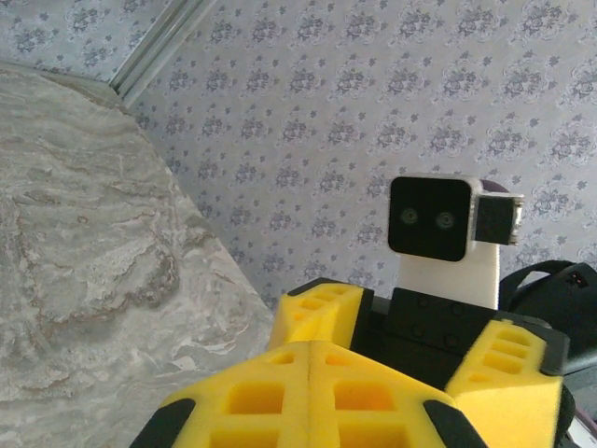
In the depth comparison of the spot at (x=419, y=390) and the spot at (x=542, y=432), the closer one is the spot at (x=419, y=390).
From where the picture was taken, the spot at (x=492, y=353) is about 4.7in away.
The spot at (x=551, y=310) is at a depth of 8.4in.
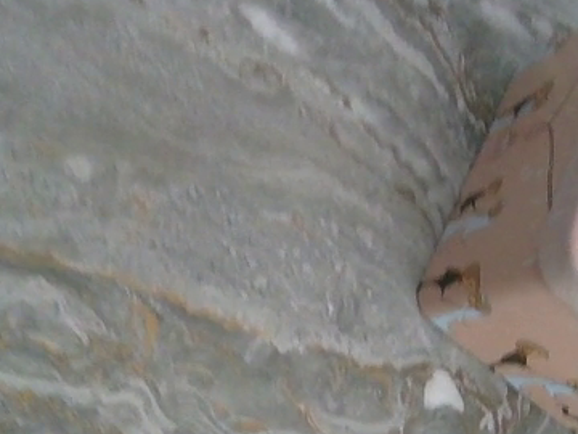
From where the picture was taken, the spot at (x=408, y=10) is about 13.3in away.
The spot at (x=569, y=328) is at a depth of 9.3in.
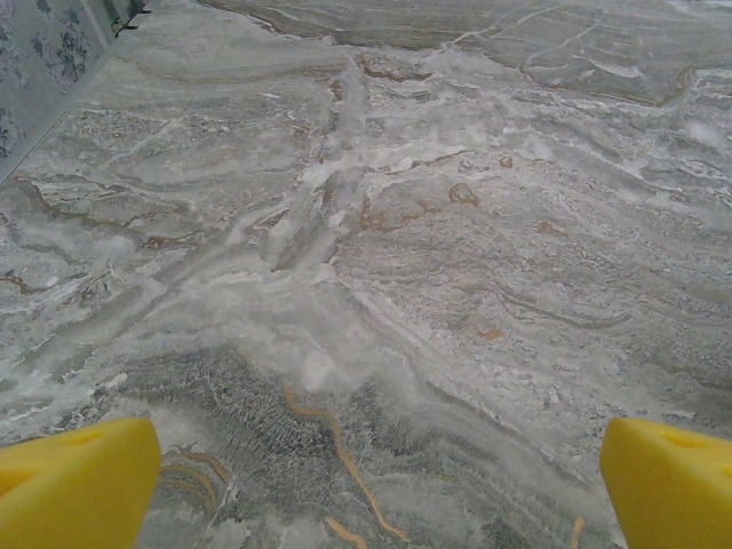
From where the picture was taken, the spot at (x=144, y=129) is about 10.1in away.
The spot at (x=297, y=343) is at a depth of 6.7in.
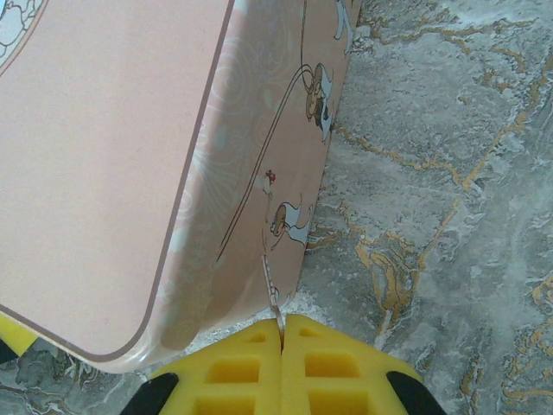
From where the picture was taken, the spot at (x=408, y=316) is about 5.0in away.
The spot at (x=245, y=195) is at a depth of 3.6in.
